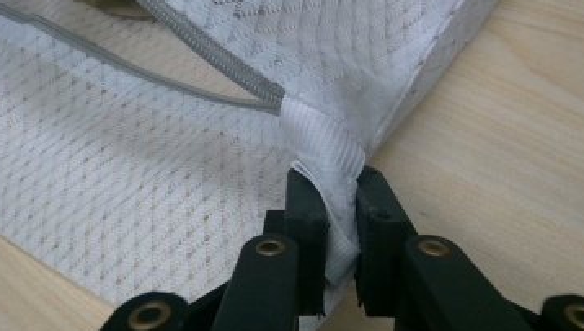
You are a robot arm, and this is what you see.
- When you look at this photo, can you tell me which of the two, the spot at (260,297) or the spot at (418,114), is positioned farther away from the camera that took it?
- The spot at (418,114).
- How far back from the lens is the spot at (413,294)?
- 6.3 cm.
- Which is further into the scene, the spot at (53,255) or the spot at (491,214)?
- The spot at (53,255).
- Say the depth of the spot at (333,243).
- 8.3 cm.
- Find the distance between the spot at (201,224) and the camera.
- 11.5 cm.
